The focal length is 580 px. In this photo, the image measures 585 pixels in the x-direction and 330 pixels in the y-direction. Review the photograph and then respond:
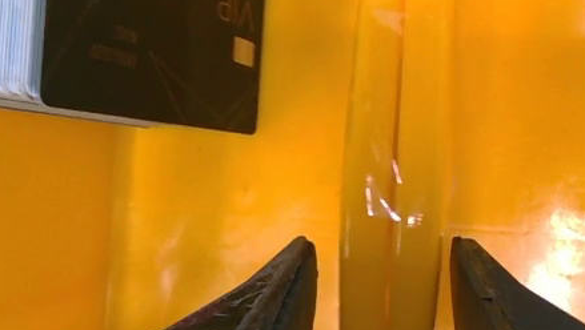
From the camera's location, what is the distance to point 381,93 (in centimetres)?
12.3

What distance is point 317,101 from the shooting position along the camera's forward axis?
20.6cm

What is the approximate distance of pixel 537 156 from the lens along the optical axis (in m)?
0.186

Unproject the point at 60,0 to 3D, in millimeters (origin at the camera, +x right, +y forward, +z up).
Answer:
(-50, 140, 37)

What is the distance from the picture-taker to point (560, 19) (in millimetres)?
183

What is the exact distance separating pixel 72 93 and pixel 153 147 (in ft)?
0.259

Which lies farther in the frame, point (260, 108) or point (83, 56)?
point (260, 108)

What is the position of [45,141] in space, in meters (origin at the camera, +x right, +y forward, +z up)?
(-0.072, 0.189, 0.007)

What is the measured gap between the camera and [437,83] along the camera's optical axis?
0.390 feet

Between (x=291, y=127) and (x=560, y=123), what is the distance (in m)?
0.094

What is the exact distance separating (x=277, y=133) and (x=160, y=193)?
49 millimetres

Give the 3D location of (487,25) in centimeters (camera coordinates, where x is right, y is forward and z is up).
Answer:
(6.7, 19.0, 4.8)

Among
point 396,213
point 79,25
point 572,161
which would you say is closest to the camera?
point 396,213

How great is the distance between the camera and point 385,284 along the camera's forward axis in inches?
4.79

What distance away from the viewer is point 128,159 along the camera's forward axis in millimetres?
224

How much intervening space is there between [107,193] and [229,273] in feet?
0.172

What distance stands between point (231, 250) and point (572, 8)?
0.147 metres

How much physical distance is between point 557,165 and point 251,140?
0.108 metres

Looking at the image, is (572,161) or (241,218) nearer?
(572,161)

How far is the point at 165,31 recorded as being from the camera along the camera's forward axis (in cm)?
16.9

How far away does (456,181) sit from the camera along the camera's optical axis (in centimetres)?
19.3

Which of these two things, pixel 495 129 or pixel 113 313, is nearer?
pixel 495 129

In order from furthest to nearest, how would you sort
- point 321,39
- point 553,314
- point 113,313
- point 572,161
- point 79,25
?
point 113,313 > point 321,39 > point 572,161 > point 79,25 > point 553,314
